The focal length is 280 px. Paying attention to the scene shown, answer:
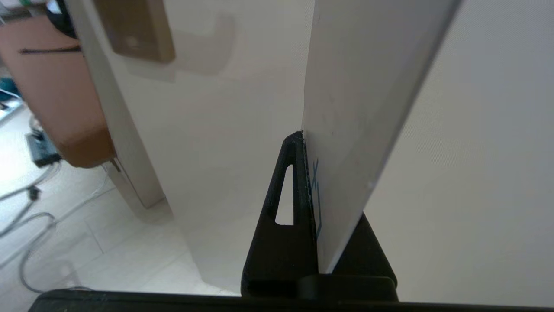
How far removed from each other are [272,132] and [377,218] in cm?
20.7

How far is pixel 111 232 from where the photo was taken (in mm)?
1098

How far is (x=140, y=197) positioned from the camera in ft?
3.69

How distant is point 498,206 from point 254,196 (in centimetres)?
33.1

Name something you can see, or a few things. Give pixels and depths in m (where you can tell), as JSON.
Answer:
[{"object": "sign", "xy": [359, 108]}, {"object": "lock plate", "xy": [136, 27], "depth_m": 0.292}]

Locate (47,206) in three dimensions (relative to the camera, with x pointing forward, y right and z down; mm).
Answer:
(1170, -952, 219)

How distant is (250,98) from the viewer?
321mm

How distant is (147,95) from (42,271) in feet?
3.36

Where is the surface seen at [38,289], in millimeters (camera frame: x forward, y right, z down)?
(951, -804, 462)

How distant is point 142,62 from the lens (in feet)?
1.08

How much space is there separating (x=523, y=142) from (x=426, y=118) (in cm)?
8.8

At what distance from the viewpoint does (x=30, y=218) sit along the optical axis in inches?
44.41

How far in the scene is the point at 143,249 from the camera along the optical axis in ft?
3.46

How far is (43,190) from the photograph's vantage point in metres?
1.22

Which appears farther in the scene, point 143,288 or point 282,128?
point 143,288

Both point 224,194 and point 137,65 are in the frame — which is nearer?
point 137,65

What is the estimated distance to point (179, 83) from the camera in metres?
0.34

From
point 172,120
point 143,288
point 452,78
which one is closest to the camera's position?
point 452,78
